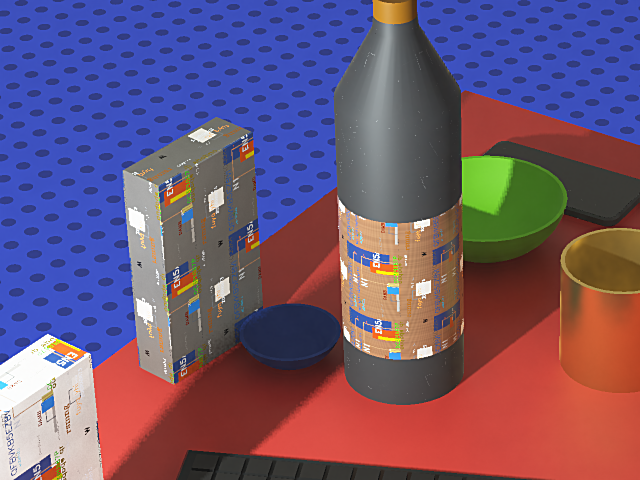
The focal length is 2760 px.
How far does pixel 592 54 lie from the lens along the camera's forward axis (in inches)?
165.39

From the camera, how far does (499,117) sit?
233.7 centimetres

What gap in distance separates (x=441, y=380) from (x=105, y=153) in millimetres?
2064

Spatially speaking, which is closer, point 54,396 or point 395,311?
point 54,396

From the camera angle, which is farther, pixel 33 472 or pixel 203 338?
pixel 203 338

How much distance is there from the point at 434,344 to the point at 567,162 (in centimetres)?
33.7

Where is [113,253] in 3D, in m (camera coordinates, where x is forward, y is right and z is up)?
(3.778, -0.282, -0.018)

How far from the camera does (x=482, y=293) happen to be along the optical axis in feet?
6.93

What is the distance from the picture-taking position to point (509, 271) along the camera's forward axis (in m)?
2.14

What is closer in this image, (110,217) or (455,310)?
(455,310)

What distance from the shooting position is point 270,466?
1.91 meters

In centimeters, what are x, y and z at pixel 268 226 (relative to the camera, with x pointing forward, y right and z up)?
(382.1, -7.1, 1.9)

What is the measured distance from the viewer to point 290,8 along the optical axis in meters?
4.36

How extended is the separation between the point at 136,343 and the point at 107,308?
5.242ft

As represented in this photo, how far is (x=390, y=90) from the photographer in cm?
186.8

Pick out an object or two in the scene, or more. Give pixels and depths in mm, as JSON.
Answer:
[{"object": "bowl", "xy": [290, 335], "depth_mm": 2066}]

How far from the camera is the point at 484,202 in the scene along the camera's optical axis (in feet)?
7.23

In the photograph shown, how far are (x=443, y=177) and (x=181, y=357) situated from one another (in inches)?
10.01
